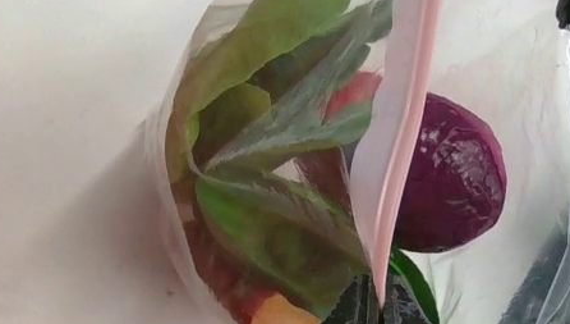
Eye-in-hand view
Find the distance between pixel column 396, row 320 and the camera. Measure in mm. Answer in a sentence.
From where the picture was taken, pixel column 396, row 320 is about 101 millimetres away.

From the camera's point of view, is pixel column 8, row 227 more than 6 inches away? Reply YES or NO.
YES

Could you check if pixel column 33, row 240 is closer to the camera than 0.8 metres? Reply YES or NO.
YES

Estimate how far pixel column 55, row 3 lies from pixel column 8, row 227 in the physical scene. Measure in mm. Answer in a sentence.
The straight-line distance between pixel column 8, row 227 and pixel column 55, row 3 is 156 millimetres.

